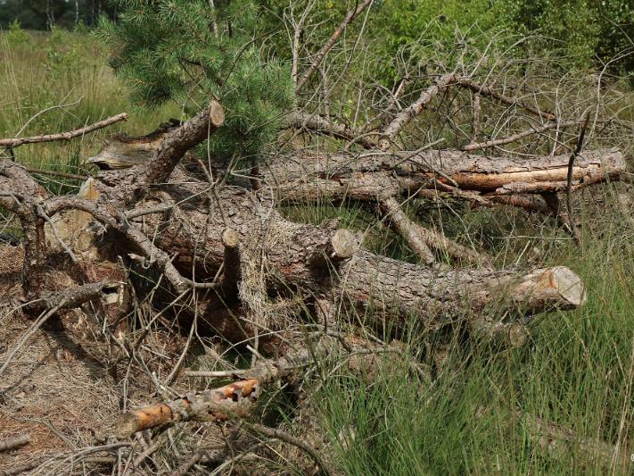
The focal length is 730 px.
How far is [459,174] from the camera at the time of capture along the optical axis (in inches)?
160

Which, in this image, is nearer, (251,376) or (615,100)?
(251,376)

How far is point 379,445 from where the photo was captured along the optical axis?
90.2 inches

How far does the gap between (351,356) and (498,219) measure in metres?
2.18

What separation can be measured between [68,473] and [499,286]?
1712 mm

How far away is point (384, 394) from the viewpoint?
239cm

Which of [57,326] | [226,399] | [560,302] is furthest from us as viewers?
[57,326]

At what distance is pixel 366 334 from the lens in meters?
2.65

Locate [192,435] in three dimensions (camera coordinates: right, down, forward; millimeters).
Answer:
(-496, 783, 2915)

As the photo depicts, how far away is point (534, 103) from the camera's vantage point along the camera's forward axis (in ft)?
17.2

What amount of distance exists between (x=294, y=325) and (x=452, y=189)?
4.42 ft

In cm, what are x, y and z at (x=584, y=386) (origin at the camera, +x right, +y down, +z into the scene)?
(85, 47, 235)

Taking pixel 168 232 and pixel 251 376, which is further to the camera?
pixel 168 232

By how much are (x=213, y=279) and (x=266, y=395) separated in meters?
0.71

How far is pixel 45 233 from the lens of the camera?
349 centimetres

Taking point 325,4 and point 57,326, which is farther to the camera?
point 325,4

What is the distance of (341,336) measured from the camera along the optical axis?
2.72 metres

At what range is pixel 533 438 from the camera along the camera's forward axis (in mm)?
2100

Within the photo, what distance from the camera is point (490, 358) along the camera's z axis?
232 cm

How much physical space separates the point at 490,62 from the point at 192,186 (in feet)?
10.5

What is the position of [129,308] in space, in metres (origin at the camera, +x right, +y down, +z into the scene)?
(-0.91, 0.34, 3.58)

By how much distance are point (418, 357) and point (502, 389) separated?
1.37 ft

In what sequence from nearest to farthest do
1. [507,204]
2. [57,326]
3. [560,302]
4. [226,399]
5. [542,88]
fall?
[226,399] → [560,302] → [57,326] → [507,204] → [542,88]
